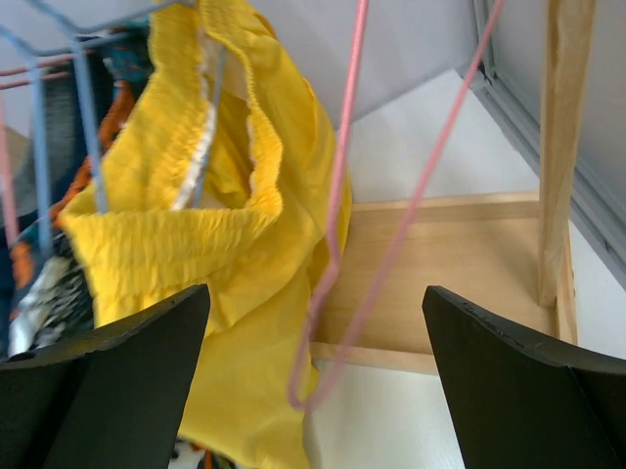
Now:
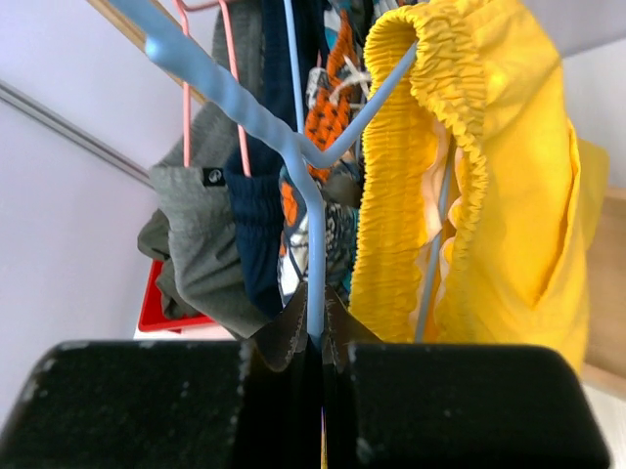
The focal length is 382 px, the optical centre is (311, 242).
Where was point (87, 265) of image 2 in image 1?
out of view
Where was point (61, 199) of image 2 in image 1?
out of view
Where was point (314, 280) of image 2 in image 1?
moved
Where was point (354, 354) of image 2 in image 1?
on the gripper
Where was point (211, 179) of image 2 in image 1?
out of view
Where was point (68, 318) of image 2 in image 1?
out of view
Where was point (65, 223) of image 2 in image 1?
out of view
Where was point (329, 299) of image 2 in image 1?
on the gripper
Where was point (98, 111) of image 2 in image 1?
out of view
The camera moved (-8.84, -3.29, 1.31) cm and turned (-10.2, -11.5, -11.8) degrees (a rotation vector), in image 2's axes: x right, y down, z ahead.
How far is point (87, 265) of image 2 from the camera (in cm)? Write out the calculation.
In image 1: out of view, so can't triangulate
Estimated depth ~ 89.9 cm
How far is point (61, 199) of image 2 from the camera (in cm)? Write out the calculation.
In image 1: out of view, so can't triangulate
Estimated depth ~ 86.7 cm
